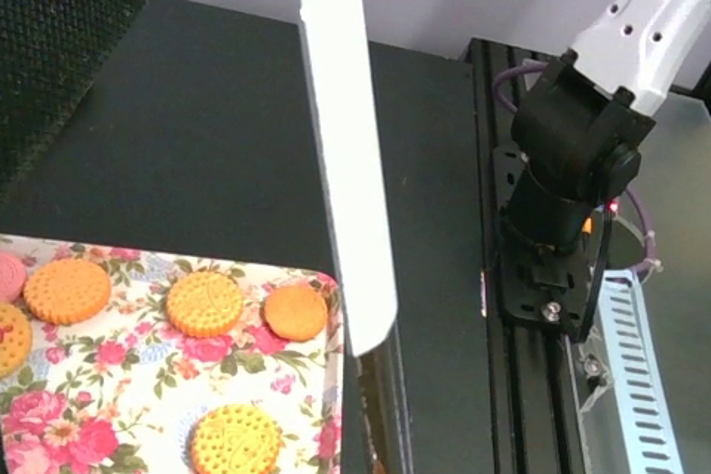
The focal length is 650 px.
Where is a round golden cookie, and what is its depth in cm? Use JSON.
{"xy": [235, 446], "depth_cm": 35.0}
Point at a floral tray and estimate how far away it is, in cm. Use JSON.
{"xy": [113, 390], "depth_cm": 36.6}
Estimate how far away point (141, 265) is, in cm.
42.2
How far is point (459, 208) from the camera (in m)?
0.541
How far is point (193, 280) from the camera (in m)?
0.417
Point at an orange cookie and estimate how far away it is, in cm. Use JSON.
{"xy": [69, 286], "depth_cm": 39.2}
